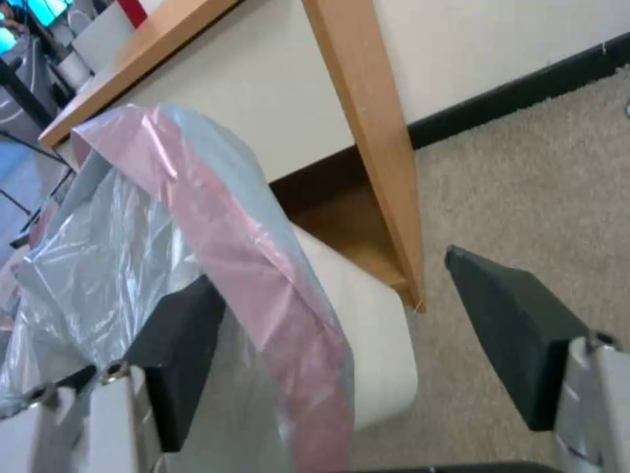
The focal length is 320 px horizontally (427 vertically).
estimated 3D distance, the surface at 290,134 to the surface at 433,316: 13 in.
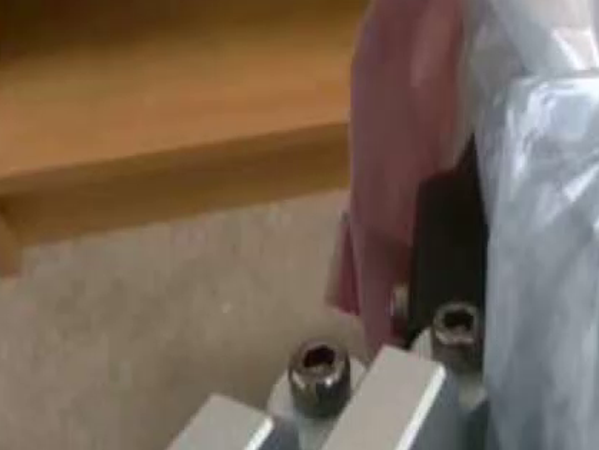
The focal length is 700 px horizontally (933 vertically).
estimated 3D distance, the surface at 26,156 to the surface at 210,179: 4 in.
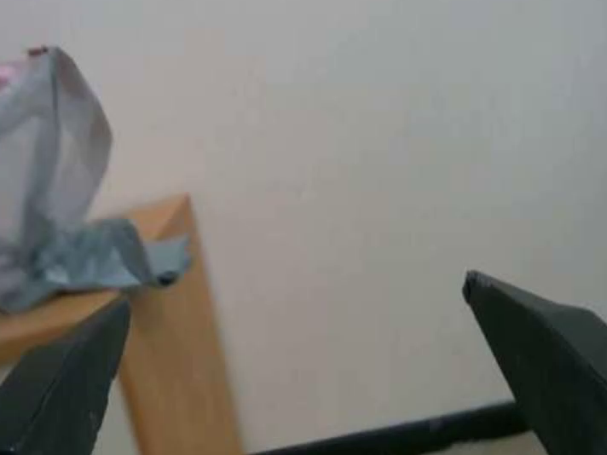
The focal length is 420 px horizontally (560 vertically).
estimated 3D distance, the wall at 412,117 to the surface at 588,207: 12 in.
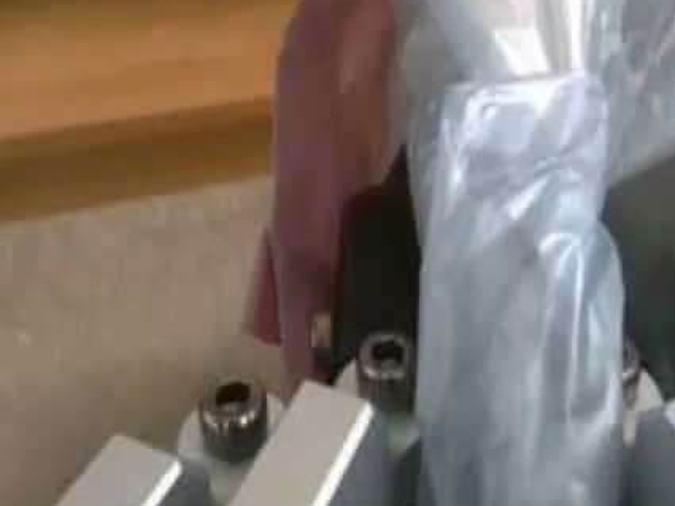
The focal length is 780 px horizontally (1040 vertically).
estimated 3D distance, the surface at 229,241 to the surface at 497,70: 15 in.
